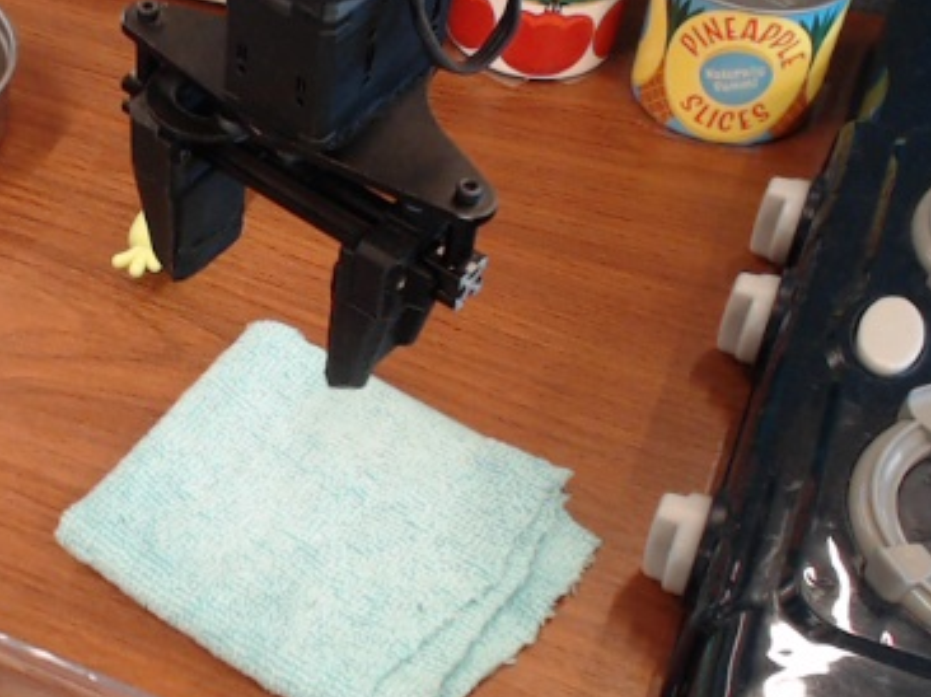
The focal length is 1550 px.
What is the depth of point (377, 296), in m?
0.336
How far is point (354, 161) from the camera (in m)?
0.327
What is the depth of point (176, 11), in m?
0.360
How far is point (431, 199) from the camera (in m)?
0.320
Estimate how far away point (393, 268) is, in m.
0.329
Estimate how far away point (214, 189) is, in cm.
38.5
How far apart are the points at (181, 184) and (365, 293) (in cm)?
5.9
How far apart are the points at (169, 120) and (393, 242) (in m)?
0.065
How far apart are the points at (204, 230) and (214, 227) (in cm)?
0.4
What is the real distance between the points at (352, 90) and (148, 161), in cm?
6.2
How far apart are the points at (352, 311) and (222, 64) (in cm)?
6.3
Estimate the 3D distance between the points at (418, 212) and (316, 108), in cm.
3.3
